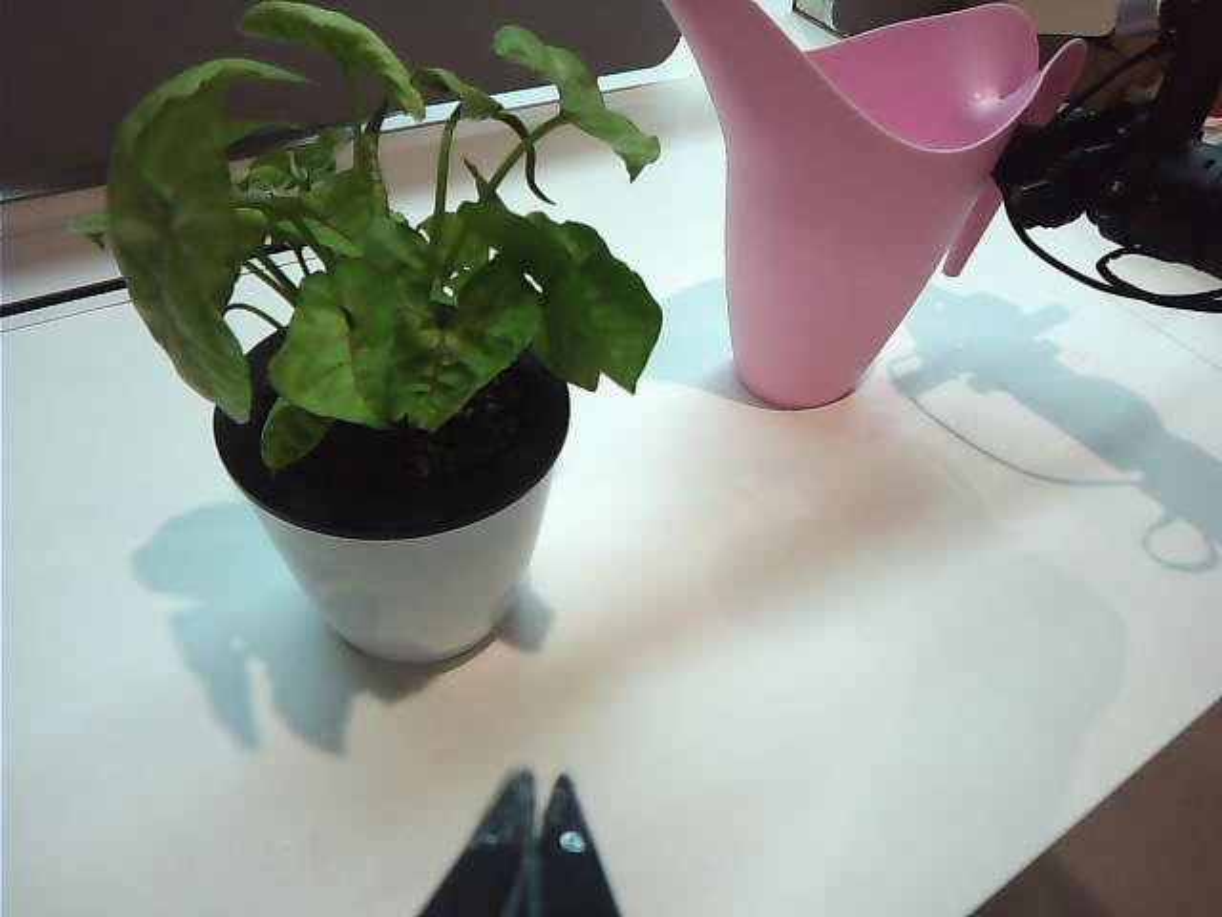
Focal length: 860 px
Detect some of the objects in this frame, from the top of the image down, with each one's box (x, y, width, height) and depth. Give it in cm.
1. potted green plant: [78, 0, 583, 661], 23.1 cm
2. black monitor: [0, 0, 678, 201], 57.7 cm

